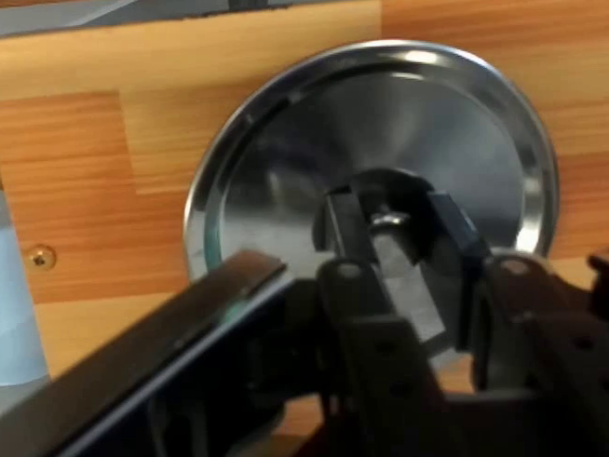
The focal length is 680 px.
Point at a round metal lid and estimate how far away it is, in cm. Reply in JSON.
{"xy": [385, 104], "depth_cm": 17.2}
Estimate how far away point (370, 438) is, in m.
0.07
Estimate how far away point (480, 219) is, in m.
0.18
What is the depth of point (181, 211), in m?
0.19
